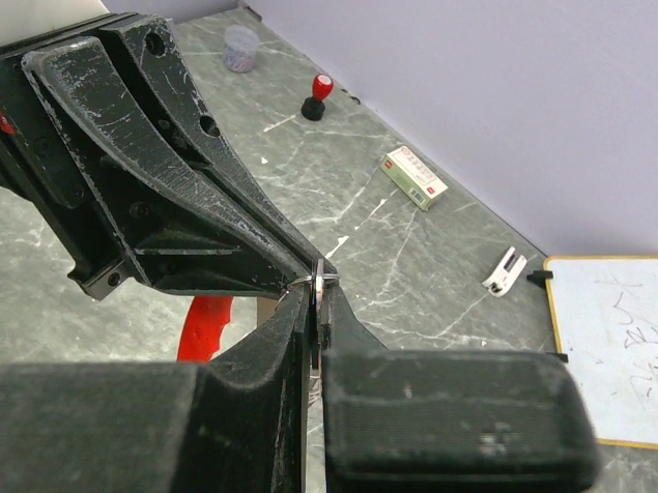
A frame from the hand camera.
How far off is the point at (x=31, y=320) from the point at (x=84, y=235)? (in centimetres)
around 34.7 cm
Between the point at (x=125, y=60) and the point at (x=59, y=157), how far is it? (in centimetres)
around 4.0 cm
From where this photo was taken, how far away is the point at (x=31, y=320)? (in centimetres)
around 42.4 cm
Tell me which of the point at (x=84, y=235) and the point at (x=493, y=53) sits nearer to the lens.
the point at (x=84, y=235)
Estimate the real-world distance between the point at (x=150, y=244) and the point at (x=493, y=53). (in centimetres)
around 65.2 cm
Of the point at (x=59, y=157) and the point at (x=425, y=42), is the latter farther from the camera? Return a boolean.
true
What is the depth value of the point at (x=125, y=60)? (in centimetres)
around 13.7 cm
